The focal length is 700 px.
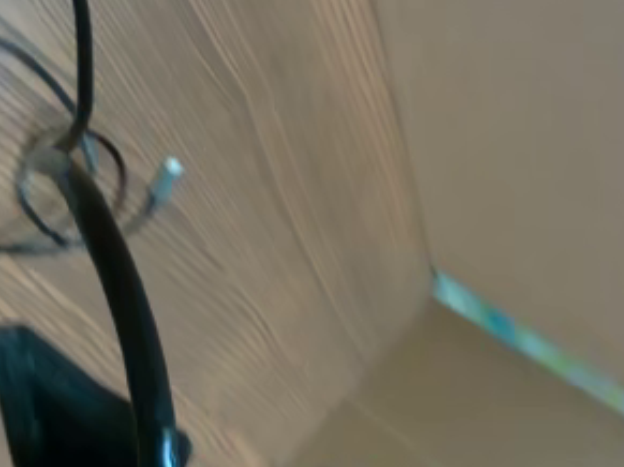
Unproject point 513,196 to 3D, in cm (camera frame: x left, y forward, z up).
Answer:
(-20.1, 77.4, 3.6)

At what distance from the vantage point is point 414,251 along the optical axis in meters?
1.02

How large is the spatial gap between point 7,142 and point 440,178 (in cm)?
54.4

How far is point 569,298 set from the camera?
88.0 centimetres

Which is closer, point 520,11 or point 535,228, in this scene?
point 520,11

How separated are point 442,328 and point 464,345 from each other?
4.2 cm

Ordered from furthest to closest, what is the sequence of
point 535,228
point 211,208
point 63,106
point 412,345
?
1. point 412,345
2. point 535,228
3. point 211,208
4. point 63,106

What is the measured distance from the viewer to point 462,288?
3.556 feet

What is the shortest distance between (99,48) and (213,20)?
0.327ft

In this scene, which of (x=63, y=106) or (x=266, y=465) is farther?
(x=266, y=465)

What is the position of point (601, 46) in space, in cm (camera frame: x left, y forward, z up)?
(-19.5, 54.1, 12.8)

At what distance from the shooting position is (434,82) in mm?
705

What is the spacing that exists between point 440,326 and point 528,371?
0.462 feet

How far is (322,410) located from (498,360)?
27.0 centimetres

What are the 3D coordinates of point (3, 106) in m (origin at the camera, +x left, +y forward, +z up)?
(0.191, 0.413, 0.081)

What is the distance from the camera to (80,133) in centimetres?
47.0

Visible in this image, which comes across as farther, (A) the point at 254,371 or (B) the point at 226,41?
(A) the point at 254,371

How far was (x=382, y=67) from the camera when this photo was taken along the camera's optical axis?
726mm

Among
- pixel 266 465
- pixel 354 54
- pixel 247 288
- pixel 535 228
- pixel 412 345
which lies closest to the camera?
pixel 354 54

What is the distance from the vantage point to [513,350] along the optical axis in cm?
110.0

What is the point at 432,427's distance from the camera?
106.4cm

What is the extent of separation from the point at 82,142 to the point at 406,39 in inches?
13.25

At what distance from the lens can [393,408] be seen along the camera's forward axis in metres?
1.09
